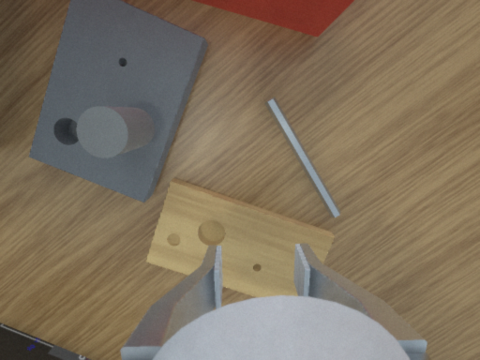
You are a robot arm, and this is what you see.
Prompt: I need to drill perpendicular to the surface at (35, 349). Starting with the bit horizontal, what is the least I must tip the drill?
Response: 0 deg

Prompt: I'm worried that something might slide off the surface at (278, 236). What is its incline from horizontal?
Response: 0 deg

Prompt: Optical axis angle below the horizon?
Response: 77 deg

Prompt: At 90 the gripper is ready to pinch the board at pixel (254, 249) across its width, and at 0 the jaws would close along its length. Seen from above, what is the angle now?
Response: 20 deg

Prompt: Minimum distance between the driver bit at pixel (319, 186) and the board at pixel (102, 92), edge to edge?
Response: 42 millimeters

